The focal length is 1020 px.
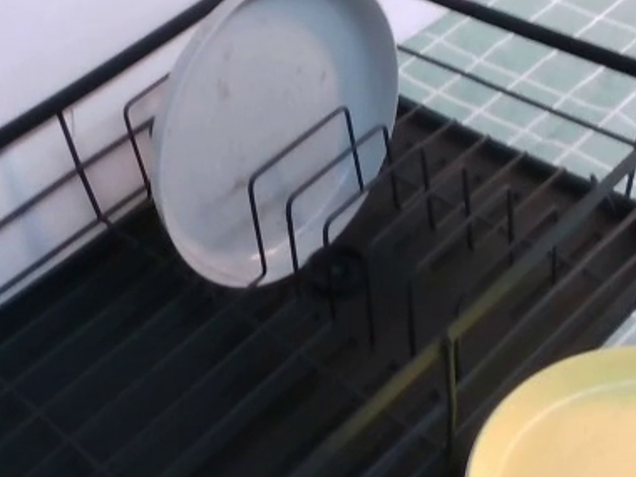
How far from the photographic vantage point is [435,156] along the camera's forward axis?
0.731 m

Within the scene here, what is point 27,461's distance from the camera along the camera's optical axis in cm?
57.4

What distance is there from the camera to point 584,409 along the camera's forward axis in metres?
0.525

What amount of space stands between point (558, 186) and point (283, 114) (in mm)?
206

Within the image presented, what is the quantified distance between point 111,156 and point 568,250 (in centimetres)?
30.6

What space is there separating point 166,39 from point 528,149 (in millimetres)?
267

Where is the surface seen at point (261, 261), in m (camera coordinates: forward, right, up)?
(0.618, -0.034, -0.014)

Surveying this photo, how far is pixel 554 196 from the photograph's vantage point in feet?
2.240

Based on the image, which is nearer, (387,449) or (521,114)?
(387,449)

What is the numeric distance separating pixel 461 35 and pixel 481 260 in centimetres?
27.8

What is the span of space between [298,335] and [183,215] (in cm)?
10.7

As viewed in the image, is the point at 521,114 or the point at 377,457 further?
the point at 521,114

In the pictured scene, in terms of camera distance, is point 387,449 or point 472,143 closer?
point 387,449

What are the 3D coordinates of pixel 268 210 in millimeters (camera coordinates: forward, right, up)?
(622, -30, 17)

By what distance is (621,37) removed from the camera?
0.822m

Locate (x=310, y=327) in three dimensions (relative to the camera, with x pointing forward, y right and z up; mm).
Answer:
(623, -5, -55)

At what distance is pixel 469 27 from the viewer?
2.838ft

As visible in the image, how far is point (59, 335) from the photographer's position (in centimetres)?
64.3

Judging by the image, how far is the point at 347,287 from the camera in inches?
25.33

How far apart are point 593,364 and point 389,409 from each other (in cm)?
11.2

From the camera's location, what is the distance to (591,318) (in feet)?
1.929
